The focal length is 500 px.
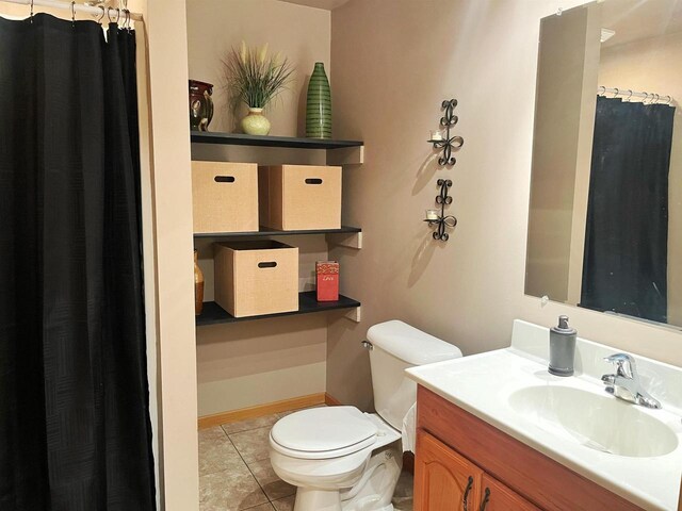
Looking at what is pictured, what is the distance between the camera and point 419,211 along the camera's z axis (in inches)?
94.4

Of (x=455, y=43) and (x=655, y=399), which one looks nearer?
(x=655, y=399)

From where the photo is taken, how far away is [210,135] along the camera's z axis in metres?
2.42

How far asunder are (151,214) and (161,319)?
378 mm

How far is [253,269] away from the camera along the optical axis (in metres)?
2.62

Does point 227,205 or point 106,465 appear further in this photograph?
point 227,205

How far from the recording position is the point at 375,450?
2.21m

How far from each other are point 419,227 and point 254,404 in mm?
1605

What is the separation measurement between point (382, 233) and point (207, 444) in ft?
5.07

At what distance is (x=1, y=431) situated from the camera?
160cm

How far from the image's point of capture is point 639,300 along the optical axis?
4.99ft

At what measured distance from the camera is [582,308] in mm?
1686

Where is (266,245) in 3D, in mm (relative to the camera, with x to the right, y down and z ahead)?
(-440, -60, 2980)

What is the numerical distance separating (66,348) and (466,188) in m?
1.61

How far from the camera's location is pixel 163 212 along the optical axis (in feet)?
5.69

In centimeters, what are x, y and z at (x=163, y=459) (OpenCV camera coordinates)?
(-65, 75, 185)

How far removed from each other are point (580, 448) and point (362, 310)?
1814 millimetres

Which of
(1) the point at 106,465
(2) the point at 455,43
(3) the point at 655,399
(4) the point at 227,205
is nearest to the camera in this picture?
(3) the point at 655,399

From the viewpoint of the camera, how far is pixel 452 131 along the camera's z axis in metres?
2.18

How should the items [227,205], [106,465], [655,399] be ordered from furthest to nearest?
[227,205] → [106,465] → [655,399]

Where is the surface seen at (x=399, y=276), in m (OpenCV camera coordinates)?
(0.30, 0.11, 2.58)

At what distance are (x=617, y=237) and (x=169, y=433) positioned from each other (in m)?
1.67

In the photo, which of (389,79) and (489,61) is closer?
(489,61)
